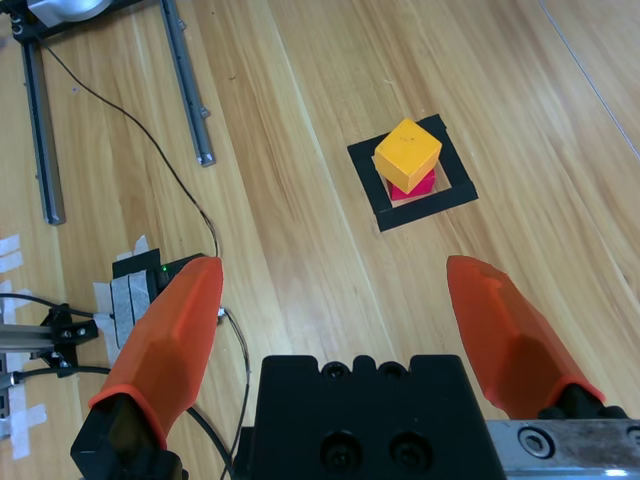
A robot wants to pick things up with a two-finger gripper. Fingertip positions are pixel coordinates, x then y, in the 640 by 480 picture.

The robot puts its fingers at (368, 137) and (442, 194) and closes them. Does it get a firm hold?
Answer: Yes

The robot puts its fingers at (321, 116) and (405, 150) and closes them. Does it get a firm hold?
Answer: No

